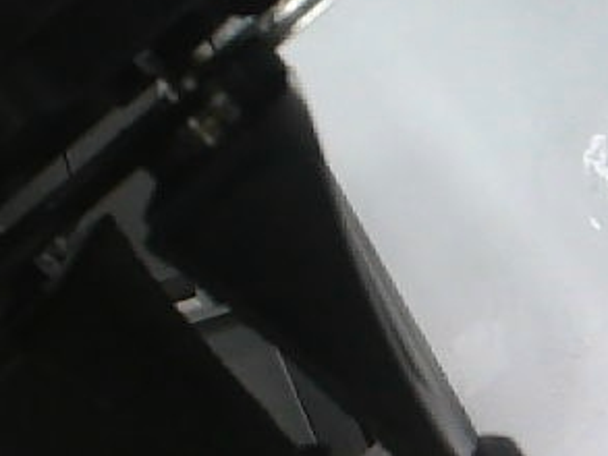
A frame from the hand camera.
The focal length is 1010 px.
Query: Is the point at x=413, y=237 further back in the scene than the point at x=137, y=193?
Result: Yes
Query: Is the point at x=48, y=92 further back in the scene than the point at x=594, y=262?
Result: No
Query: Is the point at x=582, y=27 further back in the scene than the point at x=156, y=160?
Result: Yes
